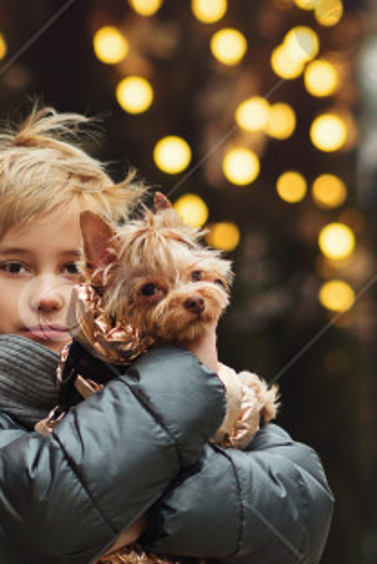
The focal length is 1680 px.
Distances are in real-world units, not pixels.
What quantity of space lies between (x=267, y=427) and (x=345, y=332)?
520cm

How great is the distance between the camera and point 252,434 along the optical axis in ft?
7.19

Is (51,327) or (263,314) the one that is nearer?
(51,327)

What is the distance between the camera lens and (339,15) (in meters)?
7.61

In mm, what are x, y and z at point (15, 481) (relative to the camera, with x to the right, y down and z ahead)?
(-200, 230, 1954)

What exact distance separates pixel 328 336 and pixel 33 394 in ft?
17.1

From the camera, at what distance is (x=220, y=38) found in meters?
7.34

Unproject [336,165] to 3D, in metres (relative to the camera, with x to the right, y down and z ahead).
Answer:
(0.66, -0.52, 7.52)

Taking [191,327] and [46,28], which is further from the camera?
[46,28]

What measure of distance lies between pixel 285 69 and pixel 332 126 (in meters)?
0.34

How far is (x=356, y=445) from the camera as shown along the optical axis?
734 cm

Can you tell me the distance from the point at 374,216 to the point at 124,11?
1.45 metres

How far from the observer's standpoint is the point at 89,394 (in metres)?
2.09

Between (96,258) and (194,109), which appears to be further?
(194,109)

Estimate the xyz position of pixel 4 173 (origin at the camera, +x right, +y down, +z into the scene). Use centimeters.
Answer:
(-25, -15, 227)

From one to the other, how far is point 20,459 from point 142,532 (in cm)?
20

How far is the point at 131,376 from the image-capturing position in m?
2.01

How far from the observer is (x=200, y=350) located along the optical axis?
6.77ft

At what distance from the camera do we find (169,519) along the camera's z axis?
6.59 ft

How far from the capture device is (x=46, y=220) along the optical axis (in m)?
2.25

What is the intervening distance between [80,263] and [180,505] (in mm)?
330
